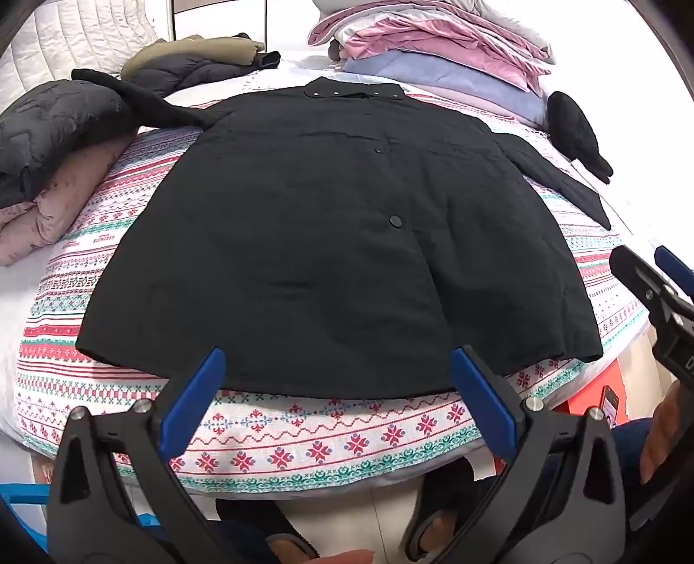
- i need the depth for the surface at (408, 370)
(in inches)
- 7 inches
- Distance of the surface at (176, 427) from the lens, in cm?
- 6 centimeters
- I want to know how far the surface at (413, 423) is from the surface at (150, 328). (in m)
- 0.22 meters
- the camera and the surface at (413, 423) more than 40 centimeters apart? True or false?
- false
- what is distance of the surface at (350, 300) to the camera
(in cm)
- 21 centimeters
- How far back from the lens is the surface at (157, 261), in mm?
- 215 millimeters
